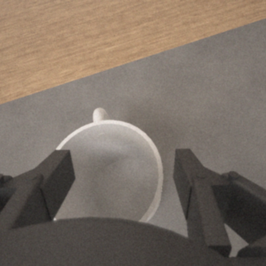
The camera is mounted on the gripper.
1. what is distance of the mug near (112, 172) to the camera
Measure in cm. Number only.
21.6
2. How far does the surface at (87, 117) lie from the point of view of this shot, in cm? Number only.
26.3
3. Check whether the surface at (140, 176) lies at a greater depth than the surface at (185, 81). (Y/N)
N
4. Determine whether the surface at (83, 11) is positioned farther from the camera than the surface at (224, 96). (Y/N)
Y
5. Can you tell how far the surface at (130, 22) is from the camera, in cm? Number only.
150.1
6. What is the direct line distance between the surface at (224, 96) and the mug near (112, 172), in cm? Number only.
19.5
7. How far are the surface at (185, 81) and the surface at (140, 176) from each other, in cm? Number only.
16.6
